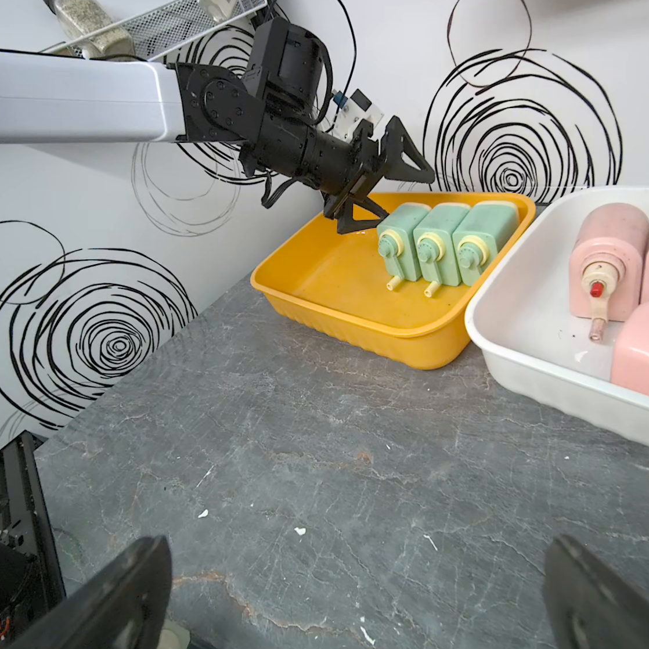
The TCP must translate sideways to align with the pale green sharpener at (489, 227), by 14 cm right.
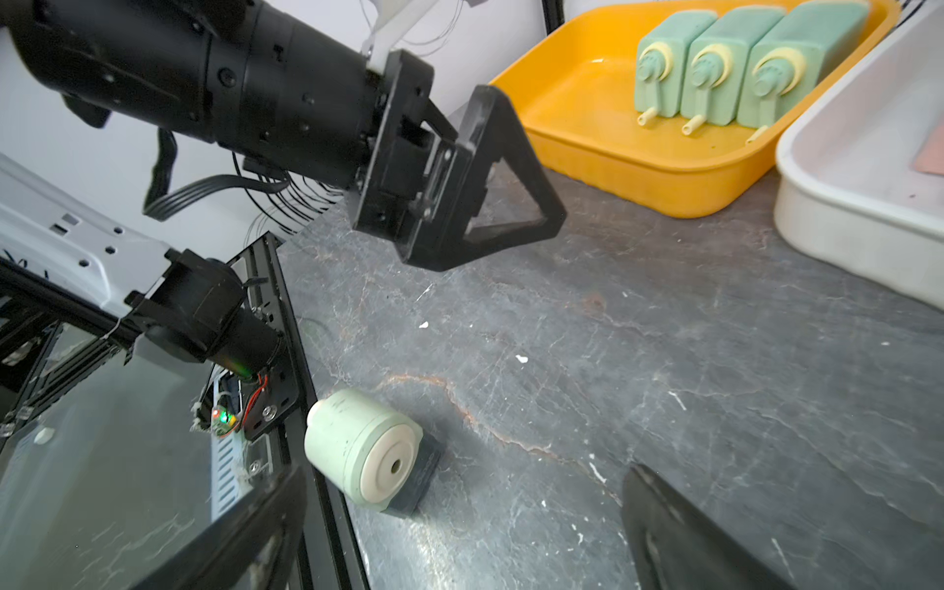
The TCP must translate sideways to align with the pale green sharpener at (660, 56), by 20 cm right.
